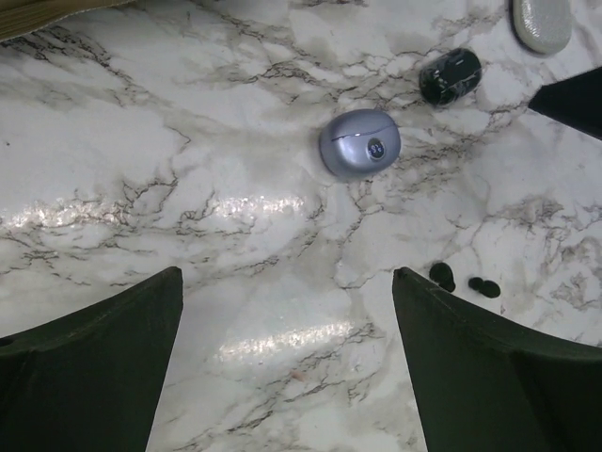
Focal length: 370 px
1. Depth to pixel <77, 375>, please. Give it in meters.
Approximately 0.080m.
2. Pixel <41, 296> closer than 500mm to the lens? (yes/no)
Yes.
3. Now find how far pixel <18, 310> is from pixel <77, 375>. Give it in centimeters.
Straight line: 14.3cm.
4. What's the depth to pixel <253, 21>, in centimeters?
About 25.5cm from the camera.
